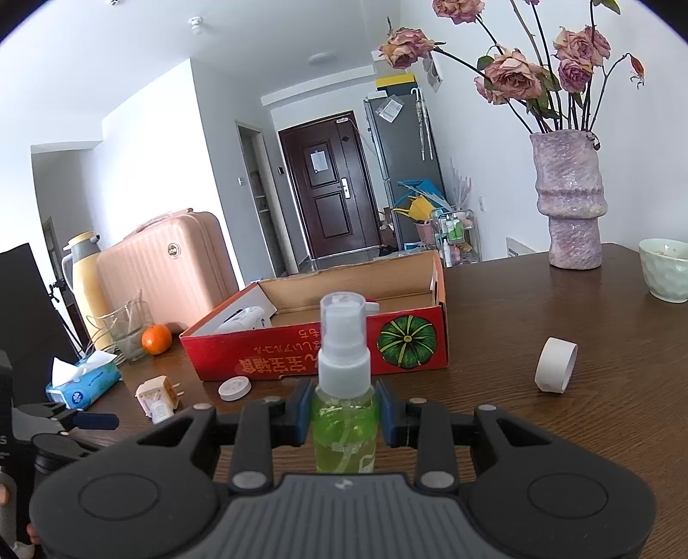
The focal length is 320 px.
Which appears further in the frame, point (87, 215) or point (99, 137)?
point (87, 215)

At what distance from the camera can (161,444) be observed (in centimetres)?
7.2

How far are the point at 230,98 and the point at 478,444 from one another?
4.014 metres

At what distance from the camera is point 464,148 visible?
1746 mm

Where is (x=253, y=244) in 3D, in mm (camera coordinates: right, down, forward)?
(-968, -697, 3232)

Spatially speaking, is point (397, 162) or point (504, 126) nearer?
point (504, 126)

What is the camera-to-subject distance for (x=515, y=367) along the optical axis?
27.8 cm

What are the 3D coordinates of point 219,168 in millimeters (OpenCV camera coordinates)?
(-1183, -1333, 2636)

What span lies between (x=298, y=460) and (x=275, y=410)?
0.169m

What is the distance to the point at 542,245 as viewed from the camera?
1.011 meters

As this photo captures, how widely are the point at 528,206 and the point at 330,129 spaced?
157.78 inches

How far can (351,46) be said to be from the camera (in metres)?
2.768

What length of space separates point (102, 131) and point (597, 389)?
4202 millimetres

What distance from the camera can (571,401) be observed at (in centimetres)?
20.9

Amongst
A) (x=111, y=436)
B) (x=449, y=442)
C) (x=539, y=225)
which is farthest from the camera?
(x=539, y=225)

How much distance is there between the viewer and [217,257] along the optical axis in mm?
616

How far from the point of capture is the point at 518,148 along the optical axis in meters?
0.981

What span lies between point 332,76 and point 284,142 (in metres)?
1.275

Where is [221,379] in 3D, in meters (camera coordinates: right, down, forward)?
(-0.160, 0.089, 0.389)

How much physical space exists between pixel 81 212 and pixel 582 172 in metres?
4.405

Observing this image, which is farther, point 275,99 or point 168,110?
point 275,99

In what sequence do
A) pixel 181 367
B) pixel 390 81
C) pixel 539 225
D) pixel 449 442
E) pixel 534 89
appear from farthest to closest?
pixel 390 81, pixel 539 225, pixel 181 367, pixel 534 89, pixel 449 442

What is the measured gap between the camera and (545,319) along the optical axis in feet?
1.116
